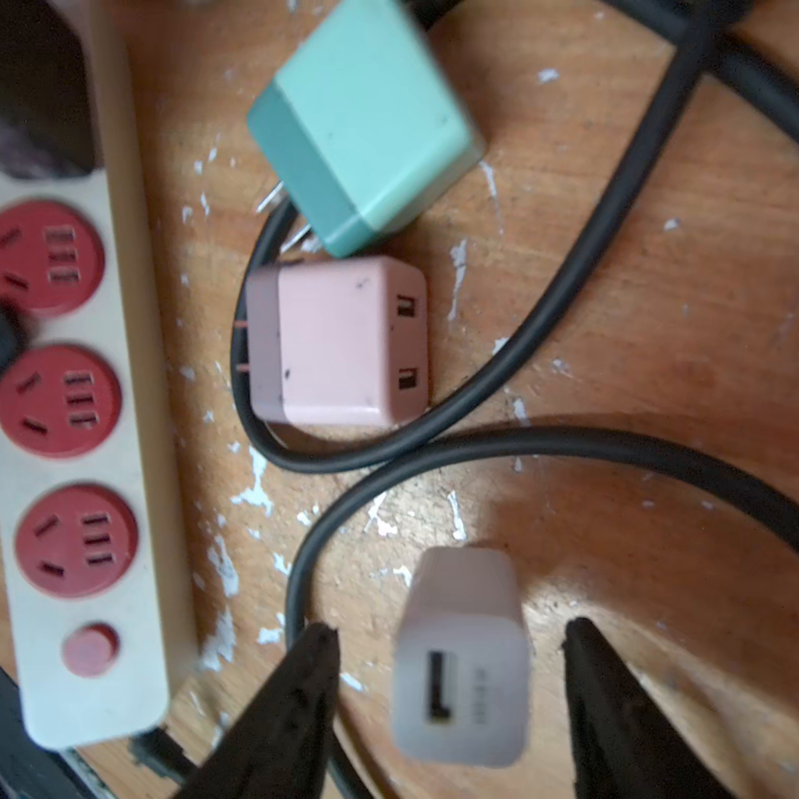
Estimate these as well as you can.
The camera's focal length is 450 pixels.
Input: If the image is revealed gradually from the bottom up, which of the white plug located at [460, 657] or the green plug located at [363, 124] appears first?
Output: the white plug
Input: Turn the picture a full 360 degrees. Is the white plug located at [460, 657] now to the right or left of the pink plug located at [335, 342]?
Output: right
Input: Sliding a ruler held flat across the picture from its bottom edge upward, which of the green plug located at [363, 124] or the pink plug located at [335, 342] does the ruler reach first?
Output: the pink plug
Input: A graduated filter darkens the photo progressively toward its top edge. Which of the pink plug located at [335, 342] or the white plug located at [460, 657] gets darkened more?
Output: the pink plug
Input: Camera's view: is leftward or rightward the way to push the white plug located at [460, 657] so it ends up touching the pink plug located at [335, 342]?
Output: leftward
